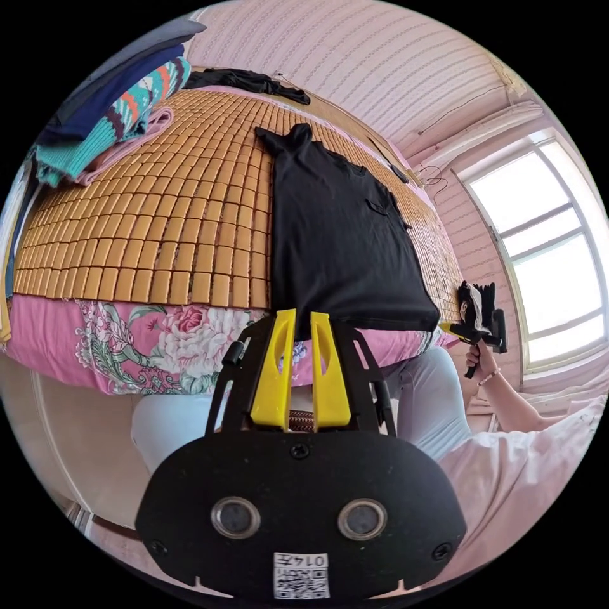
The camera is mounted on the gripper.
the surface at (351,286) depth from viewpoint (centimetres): 31.6
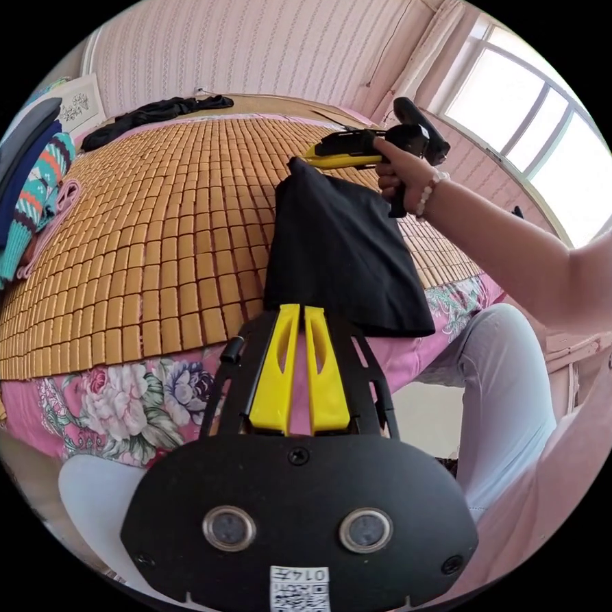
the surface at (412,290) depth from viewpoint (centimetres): 26.7
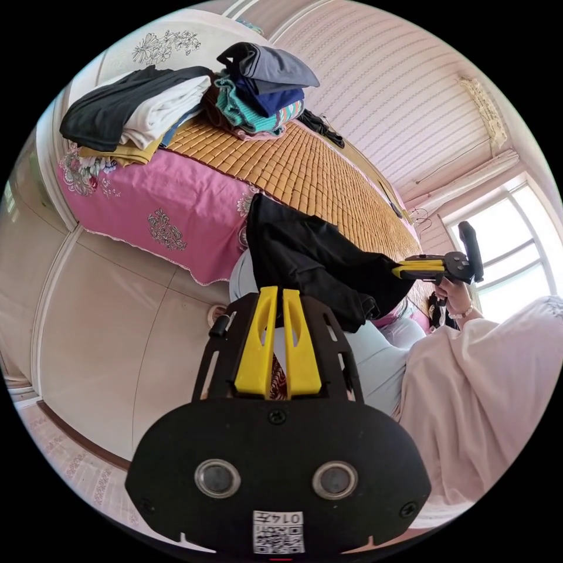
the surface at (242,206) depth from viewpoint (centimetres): 31.1
